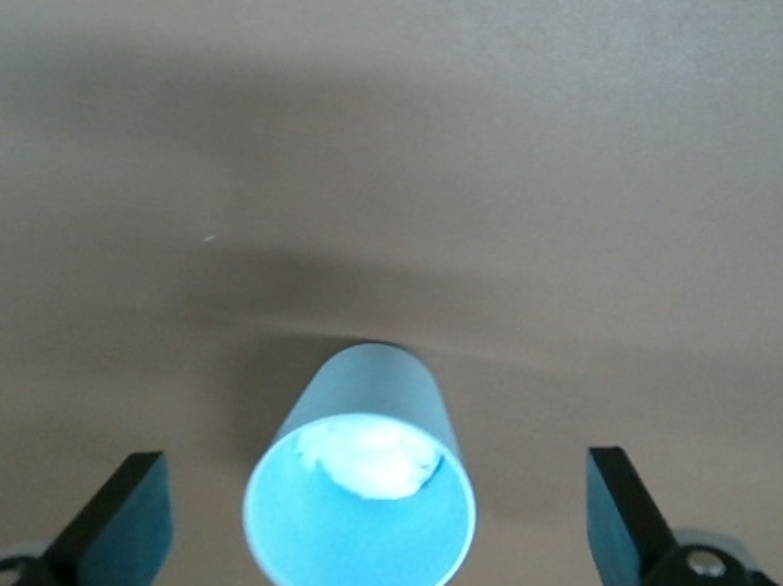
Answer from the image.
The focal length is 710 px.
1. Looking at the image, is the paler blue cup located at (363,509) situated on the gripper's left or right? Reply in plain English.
With respect to the fingers, the paler blue cup located at (363,509) is located on the left.
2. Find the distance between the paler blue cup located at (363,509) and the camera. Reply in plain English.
The estimated depth of the paler blue cup located at (363,509) from the camera is 28.0 centimeters.
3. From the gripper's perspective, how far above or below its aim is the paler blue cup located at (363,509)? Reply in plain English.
In the wrist camera image, the vertical offset of the paler blue cup located at (363,509) from the gripper's pointing line is 7.6 centimeters down.
